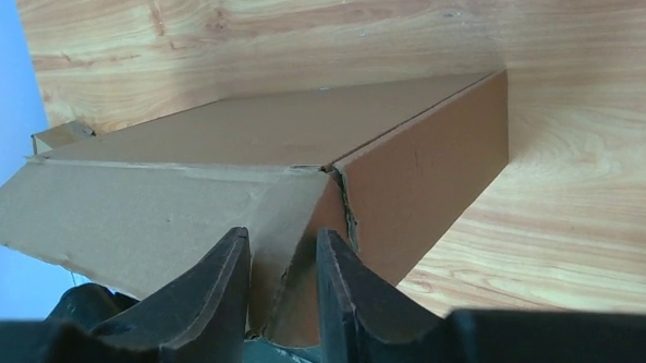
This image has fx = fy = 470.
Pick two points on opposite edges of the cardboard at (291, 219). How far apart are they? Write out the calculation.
True span ≈ 24.0 cm
Edges: (15, 249), (472, 201)
Span in the image = √((472 − 15)² + (249 − 201)²) = 460 px
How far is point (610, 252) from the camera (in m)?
0.274
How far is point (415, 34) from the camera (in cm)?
30.8
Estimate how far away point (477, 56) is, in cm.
28.7
